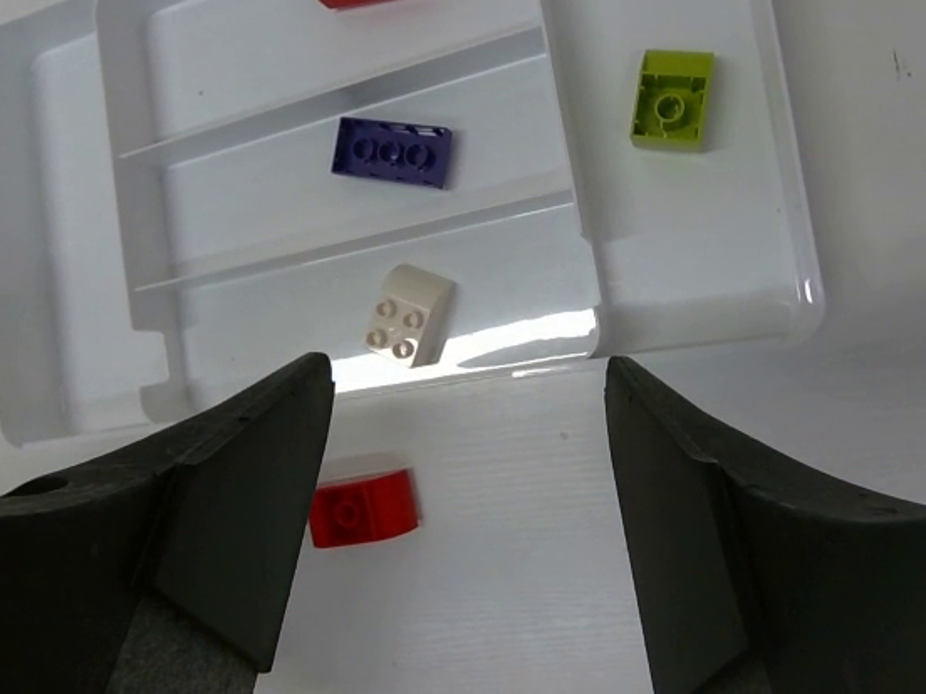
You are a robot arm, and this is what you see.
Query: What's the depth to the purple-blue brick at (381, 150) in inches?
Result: Approx. 14.0 in
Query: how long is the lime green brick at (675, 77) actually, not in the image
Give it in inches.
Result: Approx. 1.8 in
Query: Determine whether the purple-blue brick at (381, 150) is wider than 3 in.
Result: No
